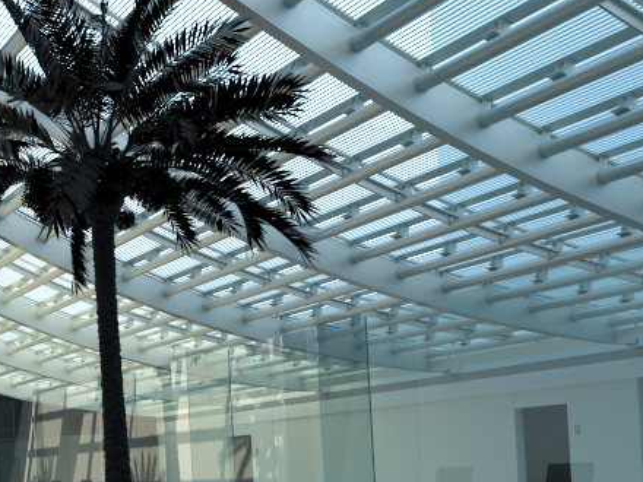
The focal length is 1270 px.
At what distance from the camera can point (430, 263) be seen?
70.9 feet

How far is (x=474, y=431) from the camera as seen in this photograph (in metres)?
10.0

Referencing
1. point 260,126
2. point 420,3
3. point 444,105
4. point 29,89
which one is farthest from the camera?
point 260,126

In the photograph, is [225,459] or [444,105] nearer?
[225,459]

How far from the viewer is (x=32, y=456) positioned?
2012 centimetres

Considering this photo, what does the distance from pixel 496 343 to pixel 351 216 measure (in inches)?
423

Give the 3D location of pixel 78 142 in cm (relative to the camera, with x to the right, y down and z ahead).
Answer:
(-239, -96, 1267)

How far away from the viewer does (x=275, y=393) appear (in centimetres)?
1291

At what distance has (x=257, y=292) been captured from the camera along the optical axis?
2514 cm

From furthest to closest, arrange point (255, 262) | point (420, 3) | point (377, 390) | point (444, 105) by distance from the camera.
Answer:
point (255, 262), point (444, 105), point (420, 3), point (377, 390)

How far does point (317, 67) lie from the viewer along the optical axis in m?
16.0

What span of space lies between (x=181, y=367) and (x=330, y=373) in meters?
4.16

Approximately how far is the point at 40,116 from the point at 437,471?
1136cm

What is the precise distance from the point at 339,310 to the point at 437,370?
15531 mm

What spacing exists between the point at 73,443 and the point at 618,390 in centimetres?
1136

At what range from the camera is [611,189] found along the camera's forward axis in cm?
1699

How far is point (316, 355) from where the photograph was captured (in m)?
12.2

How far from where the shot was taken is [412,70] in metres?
15.7

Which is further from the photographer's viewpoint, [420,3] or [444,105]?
[444,105]

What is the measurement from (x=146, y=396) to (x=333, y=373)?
5.29 metres

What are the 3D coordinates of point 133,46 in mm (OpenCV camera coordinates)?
(-2070, -2107, 14363)

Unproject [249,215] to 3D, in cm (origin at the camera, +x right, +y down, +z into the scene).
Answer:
(-74, -25, 1320)

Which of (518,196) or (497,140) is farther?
(518,196)
